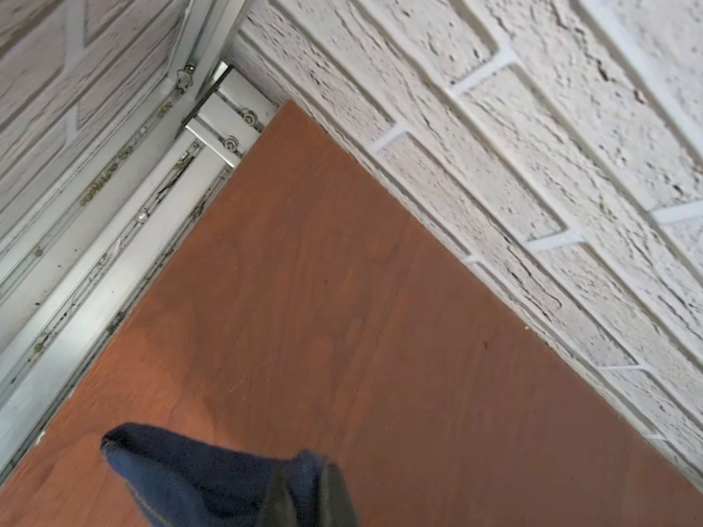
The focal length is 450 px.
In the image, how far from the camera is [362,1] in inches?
10.68

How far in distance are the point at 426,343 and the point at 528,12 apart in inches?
10.03

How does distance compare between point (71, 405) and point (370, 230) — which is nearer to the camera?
point (71, 405)

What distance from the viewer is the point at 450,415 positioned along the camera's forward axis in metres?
0.408

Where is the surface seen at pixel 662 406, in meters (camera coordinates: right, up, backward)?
(0.314, -0.133, -0.500)

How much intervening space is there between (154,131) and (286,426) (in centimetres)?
22.9

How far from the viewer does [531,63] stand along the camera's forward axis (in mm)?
263

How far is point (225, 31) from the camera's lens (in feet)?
0.963

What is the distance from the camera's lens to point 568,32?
0.788 ft

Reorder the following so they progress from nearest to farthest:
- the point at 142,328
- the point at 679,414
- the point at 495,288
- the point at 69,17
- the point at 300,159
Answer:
1. the point at 69,17
2. the point at 142,328
3. the point at 300,159
4. the point at 495,288
5. the point at 679,414

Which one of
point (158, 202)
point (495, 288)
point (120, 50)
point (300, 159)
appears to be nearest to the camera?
point (120, 50)

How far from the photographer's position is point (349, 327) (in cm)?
36.4

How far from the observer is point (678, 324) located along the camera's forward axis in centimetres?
39.6

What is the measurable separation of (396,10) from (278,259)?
18.0 centimetres

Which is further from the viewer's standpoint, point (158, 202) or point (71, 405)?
point (158, 202)

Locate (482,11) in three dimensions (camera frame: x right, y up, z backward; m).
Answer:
(0.072, 0.133, -0.248)

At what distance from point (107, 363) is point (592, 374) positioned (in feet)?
1.542

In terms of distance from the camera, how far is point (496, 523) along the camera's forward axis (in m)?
0.420

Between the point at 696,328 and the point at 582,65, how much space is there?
251 millimetres

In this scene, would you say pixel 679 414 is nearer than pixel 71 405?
No

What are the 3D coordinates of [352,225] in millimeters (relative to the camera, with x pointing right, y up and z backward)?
(-1, 31, -381)

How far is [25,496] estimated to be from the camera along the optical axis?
23.7 cm

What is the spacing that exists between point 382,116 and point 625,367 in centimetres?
34.0
